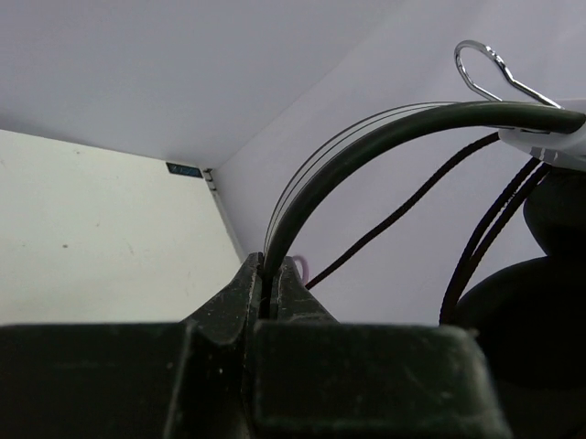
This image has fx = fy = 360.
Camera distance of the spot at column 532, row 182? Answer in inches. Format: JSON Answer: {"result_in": 6.0}
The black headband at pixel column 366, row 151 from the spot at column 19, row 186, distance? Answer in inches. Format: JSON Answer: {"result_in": 24.8}
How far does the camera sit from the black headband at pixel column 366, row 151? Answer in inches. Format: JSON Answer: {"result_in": 4.2}
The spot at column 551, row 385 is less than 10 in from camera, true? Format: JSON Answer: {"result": true}
